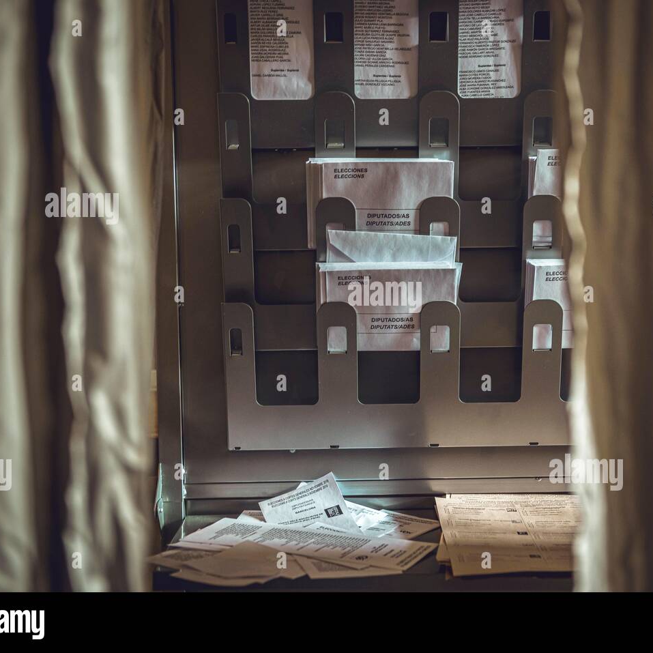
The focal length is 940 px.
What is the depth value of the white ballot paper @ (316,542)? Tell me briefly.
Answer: Looks like 99.7 centimetres.
